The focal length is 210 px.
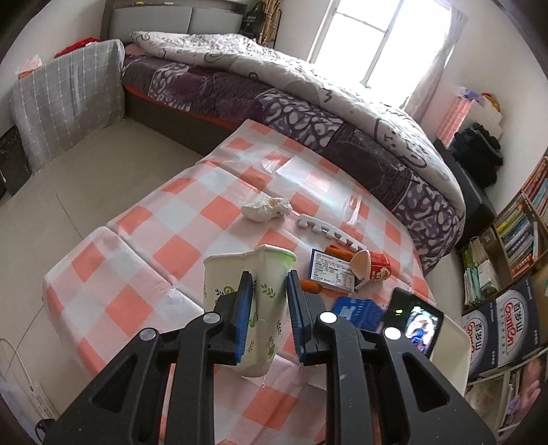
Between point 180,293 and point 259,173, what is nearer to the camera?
point 180,293

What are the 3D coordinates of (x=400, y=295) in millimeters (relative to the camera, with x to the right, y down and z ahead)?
(131, 69, 174)

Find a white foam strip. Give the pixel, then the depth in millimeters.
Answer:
[328,232], 387 millimeters

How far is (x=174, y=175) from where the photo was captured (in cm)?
78.2

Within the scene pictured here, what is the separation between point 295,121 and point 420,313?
0.573 m

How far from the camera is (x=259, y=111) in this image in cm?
58.1

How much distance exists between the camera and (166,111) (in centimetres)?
77.1

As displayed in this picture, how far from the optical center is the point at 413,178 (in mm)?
517

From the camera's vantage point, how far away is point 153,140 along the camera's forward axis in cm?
86.6

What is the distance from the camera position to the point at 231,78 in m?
0.624

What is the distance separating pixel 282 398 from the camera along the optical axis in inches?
8.19

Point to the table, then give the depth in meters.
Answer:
[129,274], 0.250 meters

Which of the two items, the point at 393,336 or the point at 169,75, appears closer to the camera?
the point at 393,336

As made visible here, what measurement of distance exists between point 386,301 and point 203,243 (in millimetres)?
349

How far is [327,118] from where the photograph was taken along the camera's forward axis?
0.573 metres

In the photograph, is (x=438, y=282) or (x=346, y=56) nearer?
(x=438, y=282)

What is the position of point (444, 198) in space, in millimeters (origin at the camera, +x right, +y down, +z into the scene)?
(578, -97, 520)

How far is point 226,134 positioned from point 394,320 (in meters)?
0.739

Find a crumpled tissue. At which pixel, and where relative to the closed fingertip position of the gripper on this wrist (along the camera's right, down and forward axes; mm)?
(265, 208), offset (-7, -66, 229)

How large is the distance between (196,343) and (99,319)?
0.865 ft

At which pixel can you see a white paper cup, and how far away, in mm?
[267, 316], 107 mm
